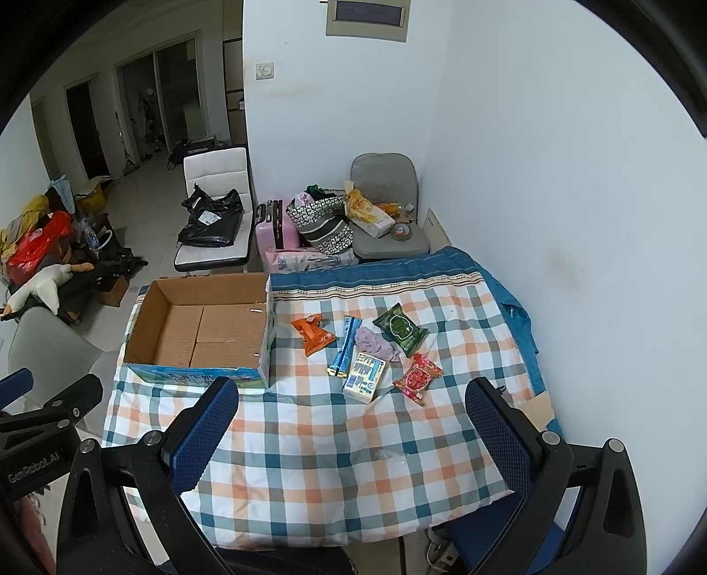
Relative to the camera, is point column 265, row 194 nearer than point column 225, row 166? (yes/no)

no

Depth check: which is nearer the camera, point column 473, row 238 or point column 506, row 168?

point column 506, row 168

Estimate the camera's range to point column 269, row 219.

1.4 meters

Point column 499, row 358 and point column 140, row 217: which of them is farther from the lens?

point column 140, row 217

